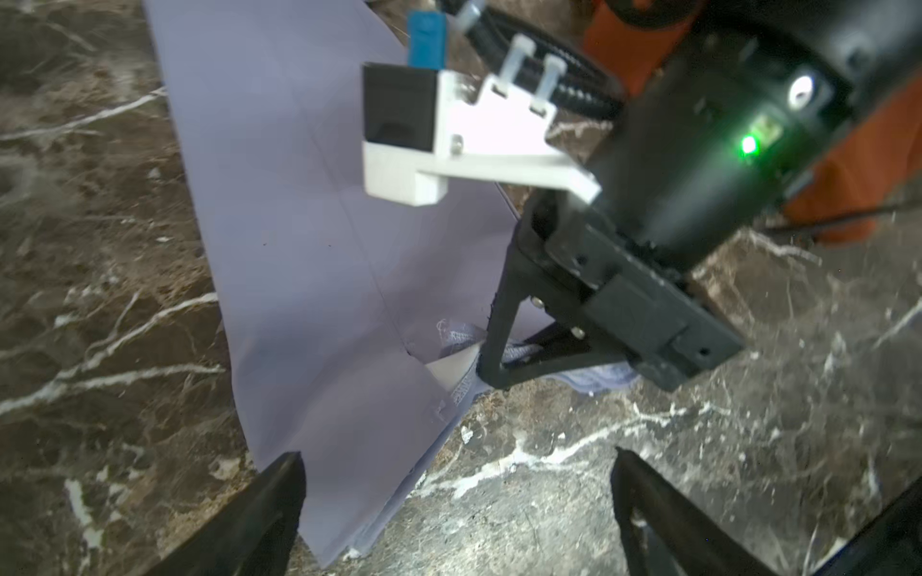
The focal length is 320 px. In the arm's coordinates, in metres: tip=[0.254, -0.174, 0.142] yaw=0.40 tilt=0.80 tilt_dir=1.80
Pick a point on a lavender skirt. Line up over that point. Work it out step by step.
Lavender skirt: pixel (299, 249)
Where the gripper would land: (422, 430)
Gap right in the picture ≈ -0.094 m
Gap up in the picture ≈ 0.118 m
Picture right, in the arm's axes = (cos(yaw), sin(yaw)) = (cos(0.40), sin(0.40)) = (0.921, 0.389)
Picture up, in the arm's axes = (-sin(yaw), cos(yaw)) = (-0.389, 0.921)
Move = gap right × picture right + gap up × picture up = -0.094 × (0.921, 0.389) + 0.118 × (-0.389, 0.921) = (-0.132, 0.072) m
Target = tip + move = (0.254, -0.174) + (-0.132, 0.072) = (0.122, -0.102) m
Distance to move = √((-0.132)² + 0.072²) = 0.150 m
Lined up to begin with (within 0.02 m)? 0.150 ≥ 0.02, so no
